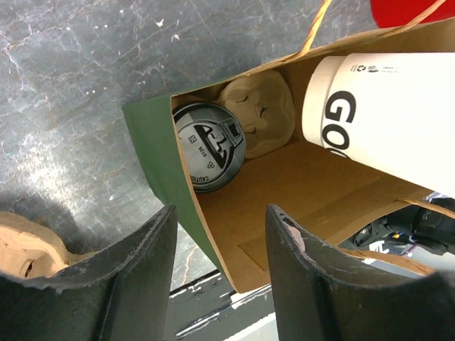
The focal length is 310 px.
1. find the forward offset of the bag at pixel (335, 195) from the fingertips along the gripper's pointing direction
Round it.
6 cm
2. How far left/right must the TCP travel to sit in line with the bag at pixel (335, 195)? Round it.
9 cm right
